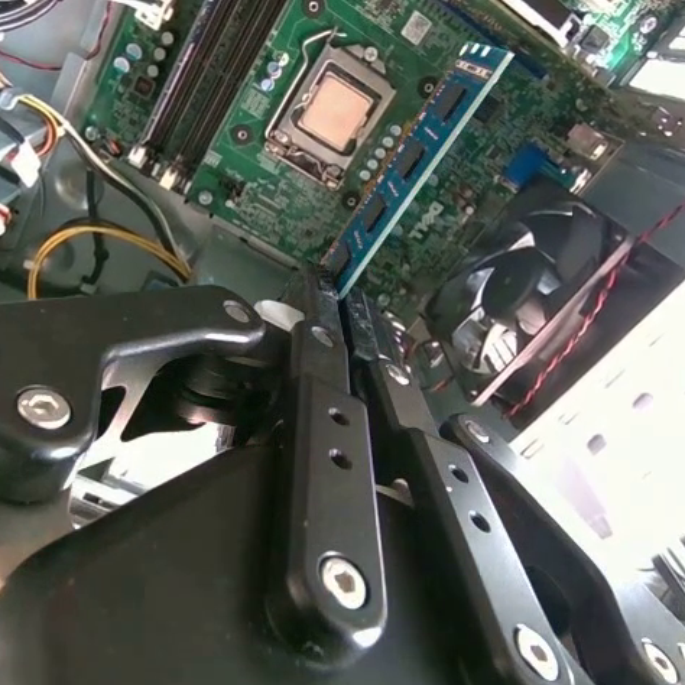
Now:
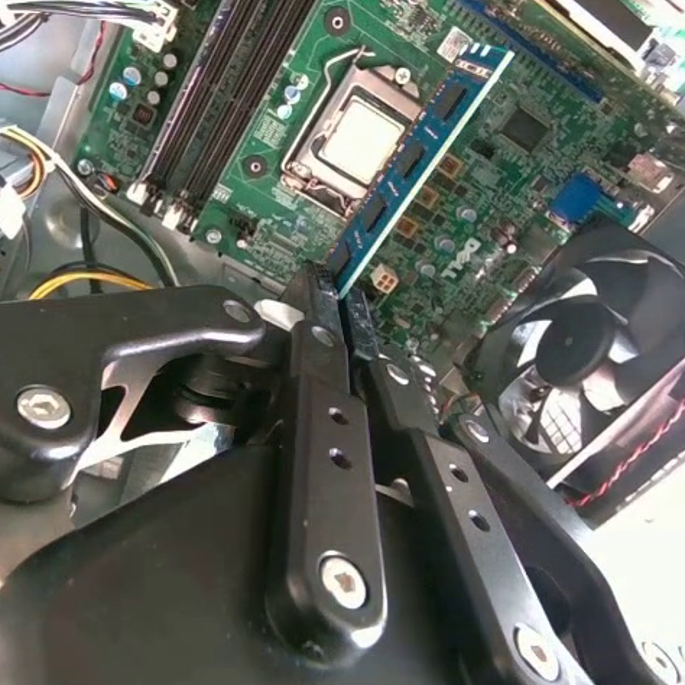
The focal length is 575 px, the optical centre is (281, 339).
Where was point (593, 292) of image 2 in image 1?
[532, 242]
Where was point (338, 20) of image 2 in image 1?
[314, 5]
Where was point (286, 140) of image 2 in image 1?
[270, 111]
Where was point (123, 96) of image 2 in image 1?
[126, 69]
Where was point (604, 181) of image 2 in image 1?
[551, 150]
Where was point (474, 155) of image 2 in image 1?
hidden
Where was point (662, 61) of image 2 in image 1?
[597, 43]
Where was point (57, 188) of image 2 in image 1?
[66, 153]
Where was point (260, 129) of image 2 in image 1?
[247, 101]
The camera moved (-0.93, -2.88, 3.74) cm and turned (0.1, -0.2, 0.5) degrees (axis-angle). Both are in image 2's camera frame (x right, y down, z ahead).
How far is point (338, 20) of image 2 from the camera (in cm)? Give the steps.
Match in image 1: (314, 5)
Lens distortion: small
Without the rotation = (314, 5) rotated by (-0.1, 0.2, -0.5) degrees = (313, 6)
Disparity in x = 313 - 338 = -25 px
Pixels from centre = 313 - 281 = 32 px
Depth = (focal length · move right - pixels from centre · move ahead) / disparity = (575 · (-0.93) - 32 · 3.74) / (-25) = (-534.75 - 119.68) / (-25) = -654.43 / (-25) = 26.2 cm
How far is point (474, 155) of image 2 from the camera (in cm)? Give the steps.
Match in image 1: hidden, so can't triangulate
Depth by eye ≈ 28.4 cm
